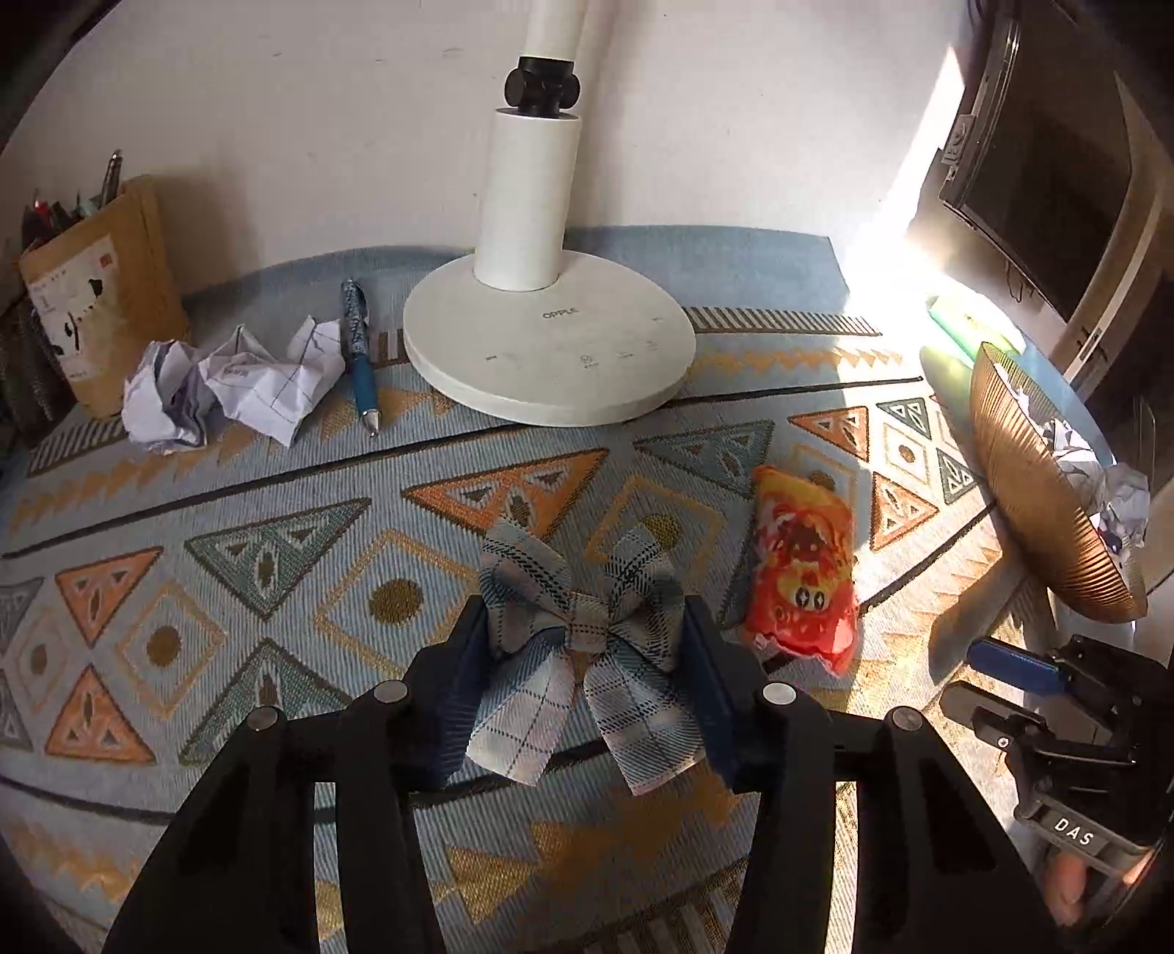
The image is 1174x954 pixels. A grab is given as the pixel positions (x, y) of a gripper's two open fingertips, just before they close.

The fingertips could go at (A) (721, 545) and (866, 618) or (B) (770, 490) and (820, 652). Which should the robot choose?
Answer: A

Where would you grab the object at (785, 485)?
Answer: [[701, 537], [873, 597]]

